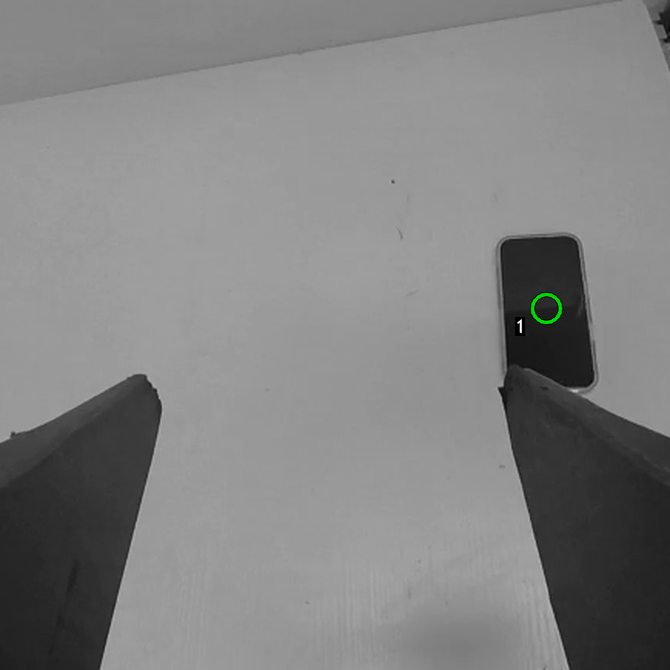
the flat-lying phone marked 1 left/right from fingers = Right by 18.4 centimetres.
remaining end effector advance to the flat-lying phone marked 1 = 24.8 centimetres.
